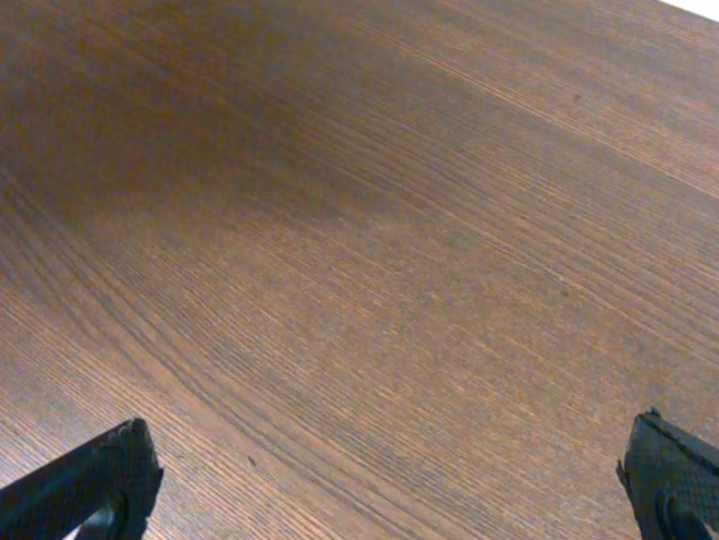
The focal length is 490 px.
[request] What depth does the camera see the point at (x=198, y=159) at (millimeters)? Format: JSON
[reply] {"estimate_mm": 342}
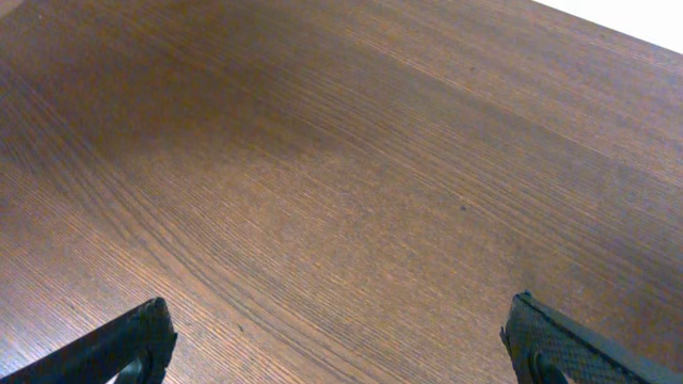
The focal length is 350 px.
[request] What depth does the camera see the point at (x=115, y=344) at (millimeters)? Format: JSON
[reply] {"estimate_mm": 72}
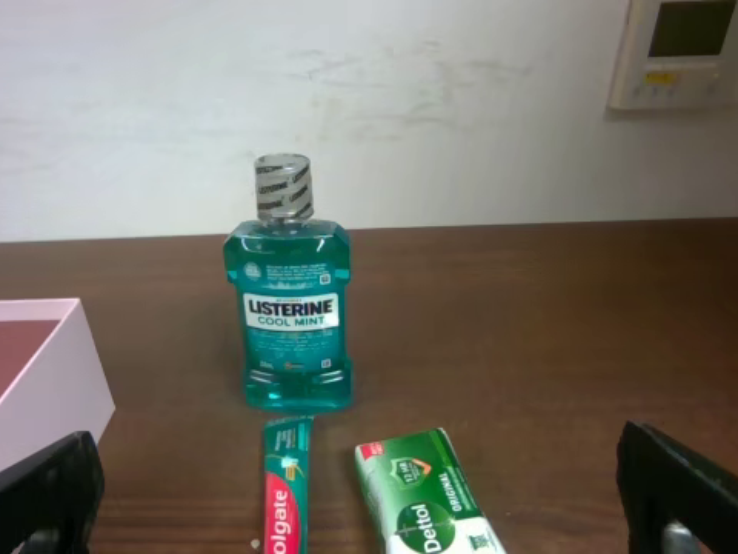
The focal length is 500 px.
[request] What depth does the camera see the point at (x=638, y=462) at (millimeters)? Format: JSON
[reply] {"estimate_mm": 89}
